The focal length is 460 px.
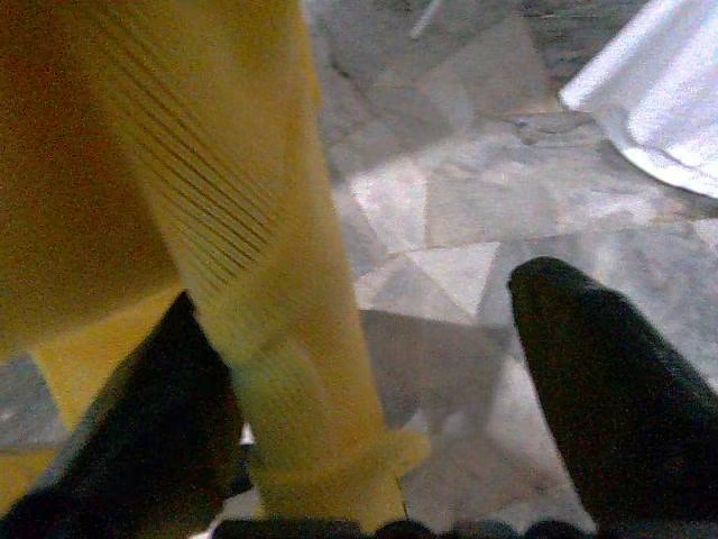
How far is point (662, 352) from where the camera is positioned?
0.215 feet

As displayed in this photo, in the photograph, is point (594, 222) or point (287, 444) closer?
point (287, 444)

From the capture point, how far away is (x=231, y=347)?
0.064m

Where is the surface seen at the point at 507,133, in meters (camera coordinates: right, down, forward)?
(0.323, -0.276, 0.957)

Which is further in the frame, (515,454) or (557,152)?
(557,152)

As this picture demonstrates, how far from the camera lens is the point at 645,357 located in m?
0.062

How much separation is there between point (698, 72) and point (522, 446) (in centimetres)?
62.3

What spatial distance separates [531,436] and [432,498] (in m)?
0.187

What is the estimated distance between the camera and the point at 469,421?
0.725 meters

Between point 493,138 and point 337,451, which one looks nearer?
point 337,451

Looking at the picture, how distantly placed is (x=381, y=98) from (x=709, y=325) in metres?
0.765

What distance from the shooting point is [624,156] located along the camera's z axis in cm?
95.4

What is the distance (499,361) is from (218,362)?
76.3cm

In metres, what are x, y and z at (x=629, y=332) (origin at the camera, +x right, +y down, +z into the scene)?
(0.041, 0.010, 0.066)

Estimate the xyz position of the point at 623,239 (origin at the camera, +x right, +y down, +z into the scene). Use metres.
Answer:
(0.521, -0.046, 0.874)

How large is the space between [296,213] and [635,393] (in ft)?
0.170

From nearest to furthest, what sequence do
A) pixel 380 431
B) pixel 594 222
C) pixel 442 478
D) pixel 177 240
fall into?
pixel 177 240
pixel 380 431
pixel 442 478
pixel 594 222

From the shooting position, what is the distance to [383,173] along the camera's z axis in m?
0.896

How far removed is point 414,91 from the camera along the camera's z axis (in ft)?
3.218

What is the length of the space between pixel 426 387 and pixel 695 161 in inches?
24.04

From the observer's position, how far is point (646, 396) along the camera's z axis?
5.9cm

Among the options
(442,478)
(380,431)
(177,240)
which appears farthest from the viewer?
(442,478)

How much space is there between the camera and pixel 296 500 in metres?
0.075
